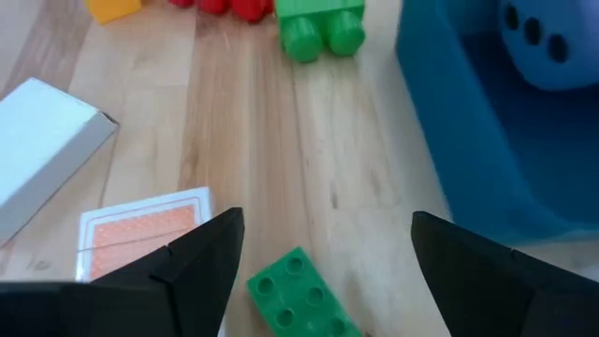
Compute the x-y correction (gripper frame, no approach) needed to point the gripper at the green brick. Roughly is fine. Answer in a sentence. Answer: To point right at the green brick, I need to shift 10 mm left and 52 mm down.
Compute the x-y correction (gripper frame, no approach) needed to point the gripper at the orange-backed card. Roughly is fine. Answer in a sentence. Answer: To point right at the orange-backed card, I need to shift 91 mm left and 29 mm down.
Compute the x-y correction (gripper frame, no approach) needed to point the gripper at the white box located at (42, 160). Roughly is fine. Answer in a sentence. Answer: To point right at the white box, I need to shift 156 mm left and 0 mm up.
